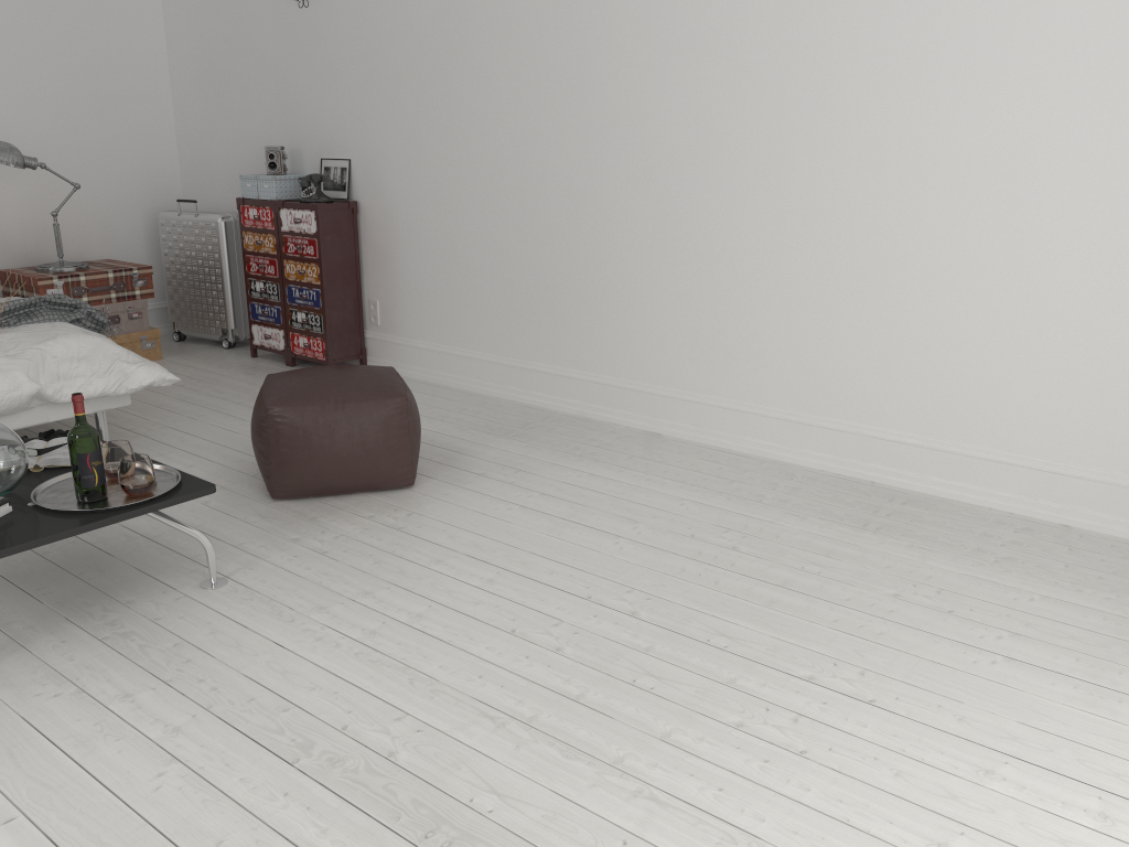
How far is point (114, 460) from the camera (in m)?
2.841
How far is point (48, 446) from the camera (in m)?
3.026
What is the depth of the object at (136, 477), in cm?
276.3
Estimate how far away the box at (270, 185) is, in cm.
556.0
